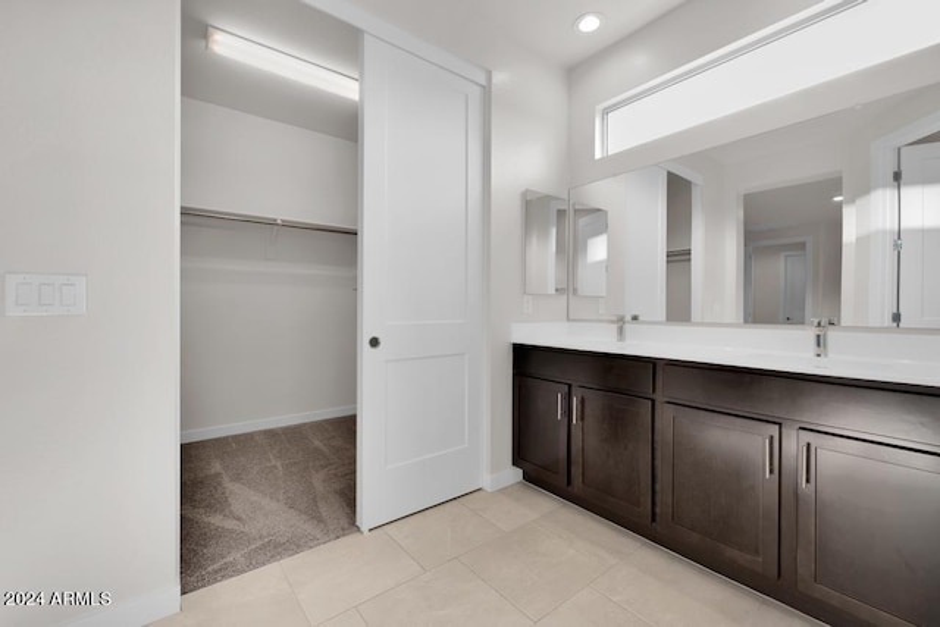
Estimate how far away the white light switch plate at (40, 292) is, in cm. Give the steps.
Edge pixels: (4, 294), (86, 294)
Physical size: about 25.6 cm
Apparent size = 86 - 4 = 82 px
Focal length: about 390 px
Depth = focal length * physical size / apparent size = 390 * 25.6 / 82 = 121.8 cm
